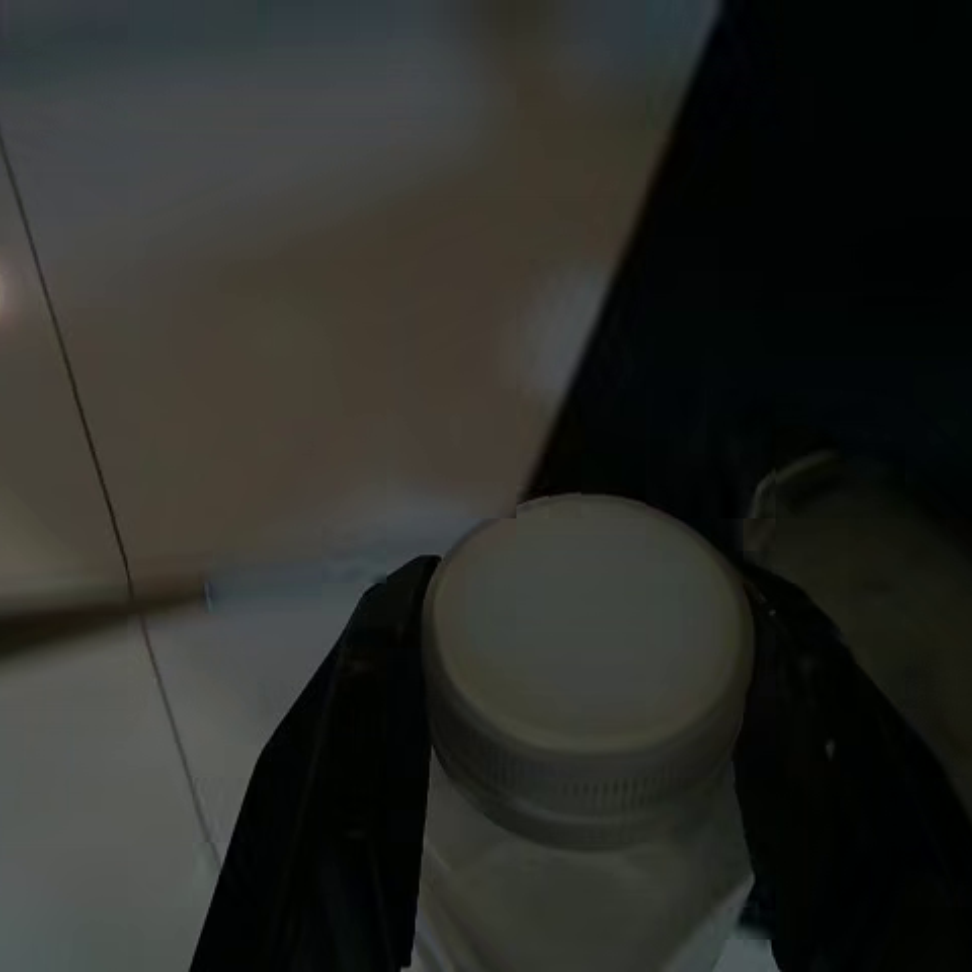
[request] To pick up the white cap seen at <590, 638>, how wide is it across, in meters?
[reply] 0.033m
